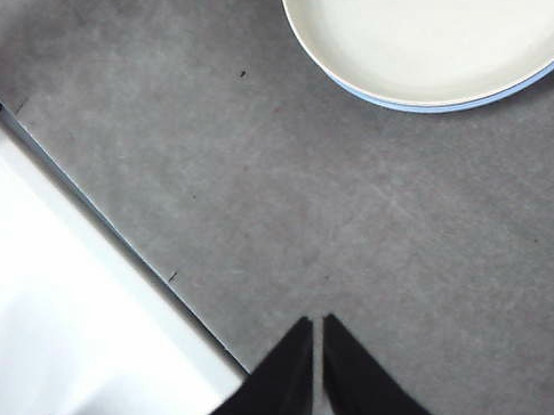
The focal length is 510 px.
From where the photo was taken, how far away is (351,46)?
1.142 feet

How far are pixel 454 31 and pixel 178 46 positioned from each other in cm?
21.2

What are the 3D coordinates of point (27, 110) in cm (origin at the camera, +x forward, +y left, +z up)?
(46.1, 21.2, 8.4)

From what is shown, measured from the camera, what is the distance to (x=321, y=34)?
353 millimetres

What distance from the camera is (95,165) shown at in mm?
420

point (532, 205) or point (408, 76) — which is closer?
point (532, 205)

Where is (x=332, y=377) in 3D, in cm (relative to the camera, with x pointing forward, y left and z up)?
(9.7, -1.1, -3.2)

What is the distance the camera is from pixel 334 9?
0.362m

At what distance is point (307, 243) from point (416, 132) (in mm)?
101

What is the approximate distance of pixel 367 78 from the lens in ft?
1.094

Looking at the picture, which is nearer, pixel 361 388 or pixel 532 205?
pixel 361 388

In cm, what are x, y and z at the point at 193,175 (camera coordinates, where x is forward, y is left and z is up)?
(38.5, 6.1, 2.4)

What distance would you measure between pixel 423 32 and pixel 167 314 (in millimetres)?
257

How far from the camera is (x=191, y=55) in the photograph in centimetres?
41.0

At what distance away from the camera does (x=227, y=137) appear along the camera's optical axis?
38.1 centimetres

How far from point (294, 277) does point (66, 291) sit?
179mm

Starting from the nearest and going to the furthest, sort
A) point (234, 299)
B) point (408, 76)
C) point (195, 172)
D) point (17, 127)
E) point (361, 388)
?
point (361, 388)
point (408, 76)
point (234, 299)
point (195, 172)
point (17, 127)

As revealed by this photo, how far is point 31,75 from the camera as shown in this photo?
0.469 m

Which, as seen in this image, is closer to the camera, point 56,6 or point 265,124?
point 265,124

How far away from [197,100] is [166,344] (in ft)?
0.592

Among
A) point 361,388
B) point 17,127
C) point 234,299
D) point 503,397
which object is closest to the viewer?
point 361,388

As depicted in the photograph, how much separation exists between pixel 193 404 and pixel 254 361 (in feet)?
0.160

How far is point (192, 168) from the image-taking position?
0.387 m
